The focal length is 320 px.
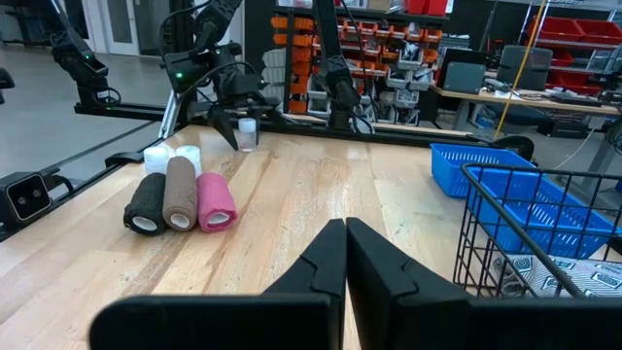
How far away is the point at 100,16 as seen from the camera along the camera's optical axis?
4.894m

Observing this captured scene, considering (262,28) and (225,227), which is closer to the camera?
(225,227)

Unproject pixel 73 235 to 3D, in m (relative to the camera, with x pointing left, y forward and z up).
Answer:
(0.268, 0.346, -0.067)

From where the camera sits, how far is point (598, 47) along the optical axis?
12.091ft

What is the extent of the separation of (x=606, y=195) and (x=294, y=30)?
2.919 metres

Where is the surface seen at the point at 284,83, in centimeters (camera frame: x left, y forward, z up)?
(25.6, 281.6, 83.4)

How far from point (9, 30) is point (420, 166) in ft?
21.485

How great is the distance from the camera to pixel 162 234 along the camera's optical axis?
14.21 inches

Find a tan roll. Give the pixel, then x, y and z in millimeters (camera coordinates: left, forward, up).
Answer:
(180, 191), at (159, 373, -19)

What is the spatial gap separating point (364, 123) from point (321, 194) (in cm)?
33.9

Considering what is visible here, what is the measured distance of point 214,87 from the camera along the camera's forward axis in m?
0.617

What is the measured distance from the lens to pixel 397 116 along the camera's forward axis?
2353mm

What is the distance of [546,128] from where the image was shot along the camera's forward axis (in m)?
3.745

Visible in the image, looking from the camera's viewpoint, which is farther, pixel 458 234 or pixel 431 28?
pixel 431 28

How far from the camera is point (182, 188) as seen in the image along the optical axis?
377mm

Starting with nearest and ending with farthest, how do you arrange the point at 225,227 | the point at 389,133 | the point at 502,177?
the point at 225,227 < the point at 502,177 < the point at 389,133

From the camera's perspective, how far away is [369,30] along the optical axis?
214.8cm

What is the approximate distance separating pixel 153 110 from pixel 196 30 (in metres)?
0.298
